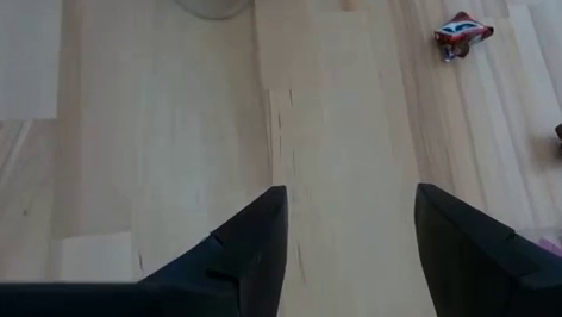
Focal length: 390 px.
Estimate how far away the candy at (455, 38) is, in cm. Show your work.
Physical size ≈ 3.6 cm
Edge pixels: (441, 50), (478, 21)
Size in pixels = √((478 − 441)² + (50 − 21)²) = 47 px
Distance = focal length × physical size / size in pixels = 390 × 3.6 / 47 = 29.9 cm
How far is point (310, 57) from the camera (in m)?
0.301
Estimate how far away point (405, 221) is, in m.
0.279
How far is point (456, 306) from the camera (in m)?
0.079
